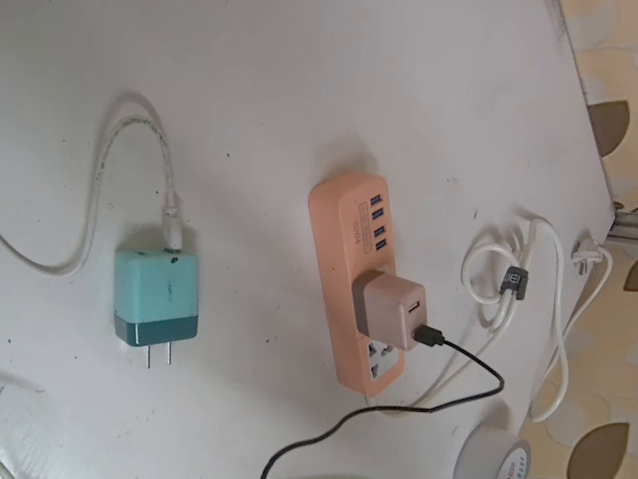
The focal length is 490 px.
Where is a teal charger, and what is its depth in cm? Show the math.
Position in the image: (156, 276)
Opposite edges: (156, 250), (156, 343)
Apparent size = 343 − 250 = 93 px
Real size ≈ 4.6 cm
Depth = focal length × real size ÷ apparent size = 490 × 4.6 ÷ 93 = 24.2 cm
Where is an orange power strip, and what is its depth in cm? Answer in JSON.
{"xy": [349, 203], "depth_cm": 32.1}
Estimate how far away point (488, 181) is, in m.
0.473
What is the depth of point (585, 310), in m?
0.749
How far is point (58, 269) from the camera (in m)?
0.243
